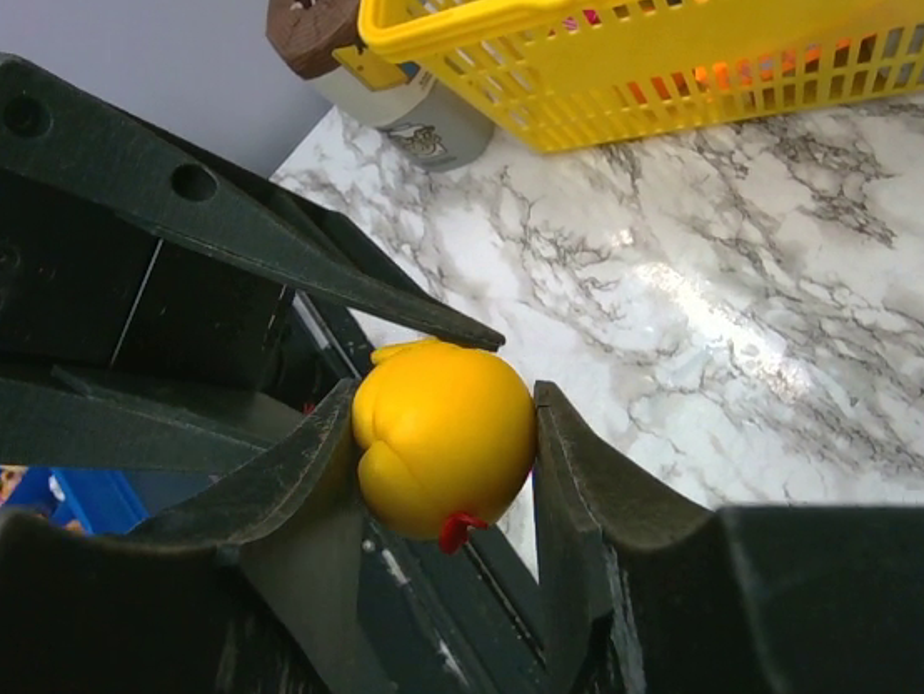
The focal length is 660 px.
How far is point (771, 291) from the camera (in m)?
0.51
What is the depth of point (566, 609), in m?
0.08
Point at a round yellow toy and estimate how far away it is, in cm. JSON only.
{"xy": [442, 434], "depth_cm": 11.5}
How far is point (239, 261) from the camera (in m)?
0.15
